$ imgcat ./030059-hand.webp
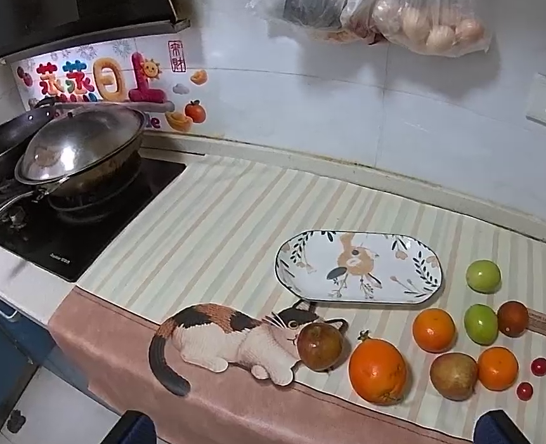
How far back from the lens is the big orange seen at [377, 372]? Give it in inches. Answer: approximately 17.1 in
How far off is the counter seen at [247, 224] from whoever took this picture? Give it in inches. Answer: approximately 29.8 in
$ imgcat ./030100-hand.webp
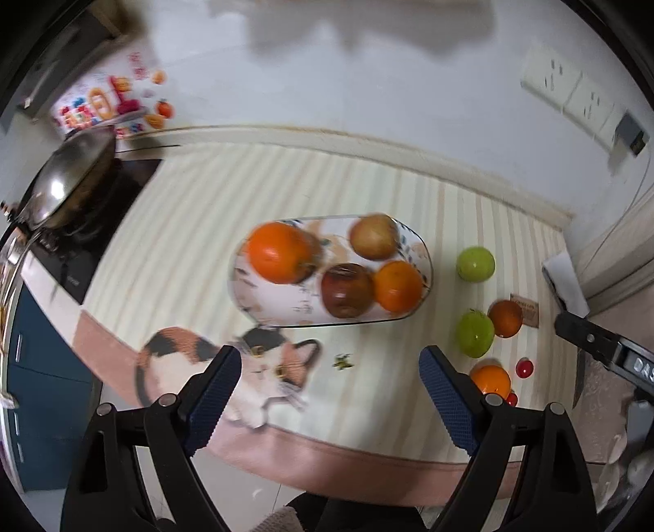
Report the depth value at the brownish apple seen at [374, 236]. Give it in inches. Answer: approximately 12.0 in
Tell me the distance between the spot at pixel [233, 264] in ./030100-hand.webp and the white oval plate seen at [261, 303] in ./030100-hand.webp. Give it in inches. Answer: approximately 2.6 in
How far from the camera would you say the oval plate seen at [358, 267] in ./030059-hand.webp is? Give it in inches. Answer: approximately 25.4 in
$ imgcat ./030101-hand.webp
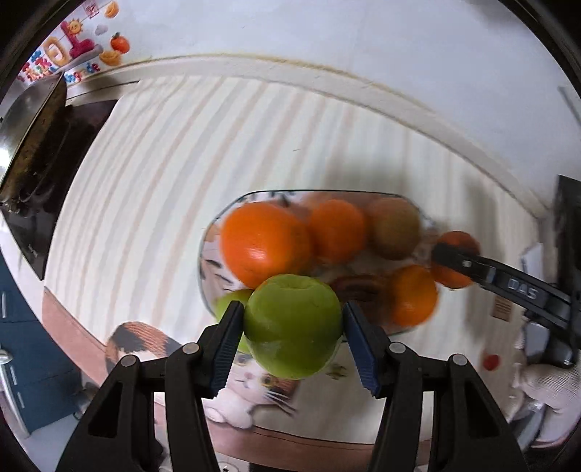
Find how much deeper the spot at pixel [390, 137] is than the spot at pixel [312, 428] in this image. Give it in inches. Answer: approximately 2.8 in
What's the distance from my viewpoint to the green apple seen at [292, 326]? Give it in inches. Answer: approximately 3.8 in
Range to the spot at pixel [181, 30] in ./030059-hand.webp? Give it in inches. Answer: approximately 28.1 in
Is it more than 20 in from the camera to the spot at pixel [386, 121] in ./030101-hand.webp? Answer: no
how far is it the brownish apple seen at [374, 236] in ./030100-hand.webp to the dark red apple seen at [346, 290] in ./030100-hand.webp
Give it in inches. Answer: approximately 3.2 in
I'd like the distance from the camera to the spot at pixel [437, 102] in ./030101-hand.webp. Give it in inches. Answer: approximately 8.9 in
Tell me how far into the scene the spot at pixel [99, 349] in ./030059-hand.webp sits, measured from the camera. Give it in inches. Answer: approximately 22.0 in
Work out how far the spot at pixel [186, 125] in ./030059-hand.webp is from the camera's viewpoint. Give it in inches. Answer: approximately 37.9 in
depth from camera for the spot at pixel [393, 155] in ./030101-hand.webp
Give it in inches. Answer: approximately 10.8 in
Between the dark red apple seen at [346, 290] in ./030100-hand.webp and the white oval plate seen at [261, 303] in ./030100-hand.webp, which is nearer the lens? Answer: the dark red apple
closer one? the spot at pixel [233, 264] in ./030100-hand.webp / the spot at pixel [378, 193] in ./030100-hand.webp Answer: the spot at pixel [233, 264] in ./030100-hand.webp
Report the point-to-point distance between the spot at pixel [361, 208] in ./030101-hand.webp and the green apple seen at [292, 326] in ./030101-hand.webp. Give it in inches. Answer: approximately 6.5 in
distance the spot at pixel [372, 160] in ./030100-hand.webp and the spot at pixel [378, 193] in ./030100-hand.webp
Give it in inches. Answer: approximately 3.5 in
